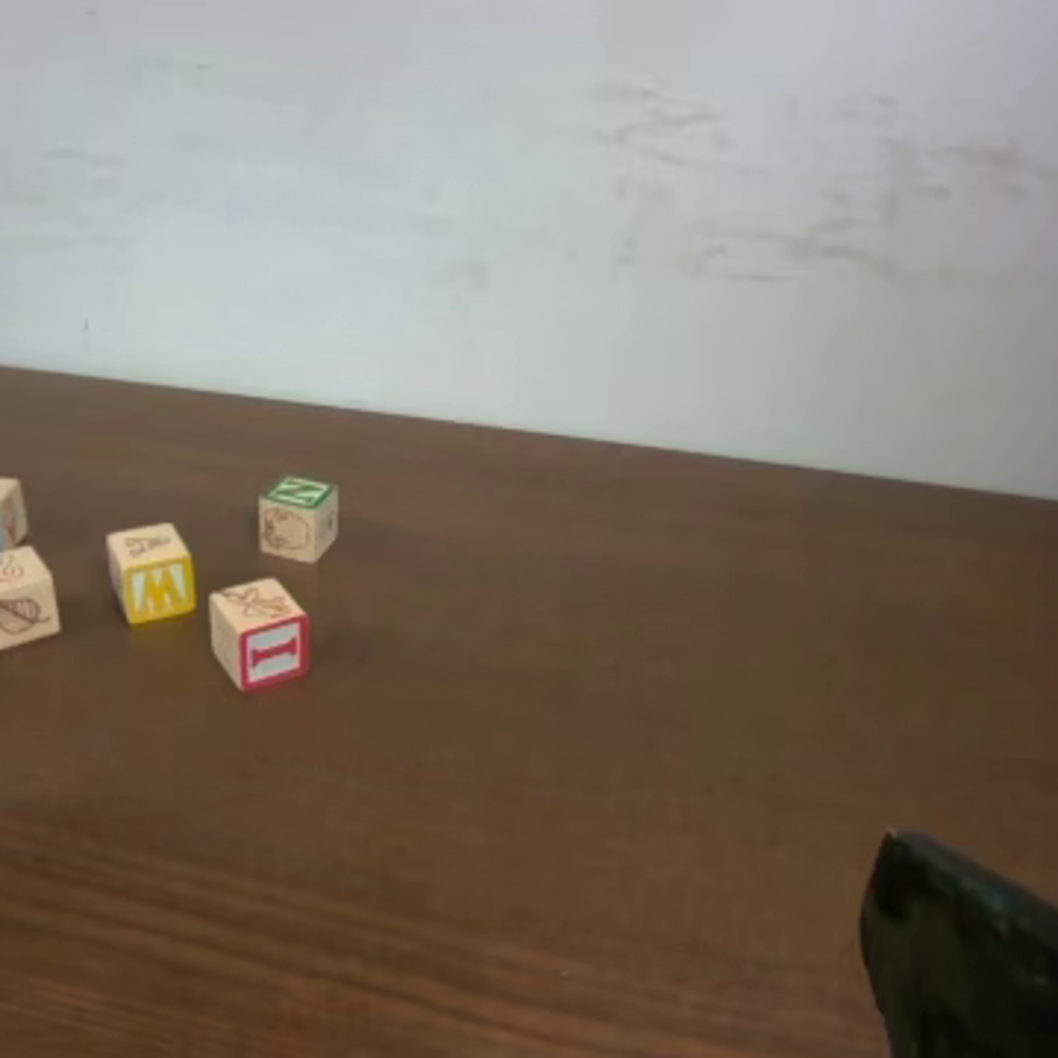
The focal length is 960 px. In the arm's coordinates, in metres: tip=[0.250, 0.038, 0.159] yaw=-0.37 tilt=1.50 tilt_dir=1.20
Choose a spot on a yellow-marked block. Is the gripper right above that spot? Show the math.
Yellow-marked block: pixel (154, 574)
Going straight down, the gripper lands: below the image
Gap right in the image ≈ -0.101 m
Gap up in the image ≈ 0.283 m
Image right, in the arm's axes = (cos(yaw), sin(yaw)) = (cos(-0.37), sin(-0.37)) = (0.932, -0.362)
Image up, in the arm's axes = (-sin(yaw), cos(yaw)) = (0.362, 0.932)
Move = gap right × image right + gap up × image up = -0.101 × (0.932, -0.362) + 0.283 × (0.362, 0.932) = (0.008, 0.300) m
Target = tip + move = (0.250, 0.038) + (0.008, 0.300) = (0.258, 0.338) m
Length of the move = √(0.008² + 0.300²) = 0.300 m
Lined up (within 0.02 m)? 0.300 ≥ 0.02, so no
